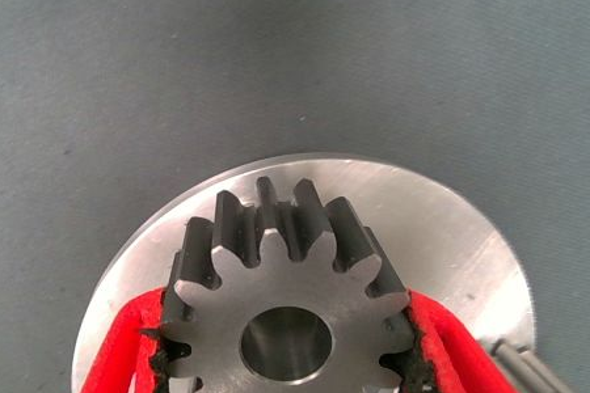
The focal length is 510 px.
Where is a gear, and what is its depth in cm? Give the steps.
Location: (285, 299)
Edge pixels: (161, 329), (402, 286)
Span in the image = sqrt((402 - 161)**2 + (329 - 286)**2) = 245 px
Actual span ~ 4.0 cm
Depth = focal length * actual span / span in the image = 510 * 4.0 / 245 = 8.3 cm
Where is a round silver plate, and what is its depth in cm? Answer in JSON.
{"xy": [449, 253], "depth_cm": 14.4}
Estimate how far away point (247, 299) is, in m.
0.08
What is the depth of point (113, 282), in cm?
13.9
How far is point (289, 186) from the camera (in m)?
0.13
